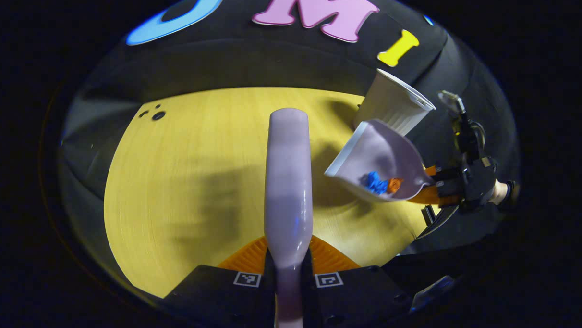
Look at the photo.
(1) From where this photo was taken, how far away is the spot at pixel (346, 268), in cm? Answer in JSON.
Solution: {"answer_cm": 7.6}
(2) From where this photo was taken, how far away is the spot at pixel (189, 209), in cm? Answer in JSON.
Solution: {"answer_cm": 25.6}
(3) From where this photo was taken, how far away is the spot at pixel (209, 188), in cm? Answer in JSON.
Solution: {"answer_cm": 29.0}
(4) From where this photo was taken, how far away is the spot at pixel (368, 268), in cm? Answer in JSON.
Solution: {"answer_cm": 6.4}
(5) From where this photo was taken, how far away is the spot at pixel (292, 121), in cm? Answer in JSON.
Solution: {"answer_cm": 13.5}
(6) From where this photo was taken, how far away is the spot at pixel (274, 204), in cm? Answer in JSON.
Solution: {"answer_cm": 10.7}
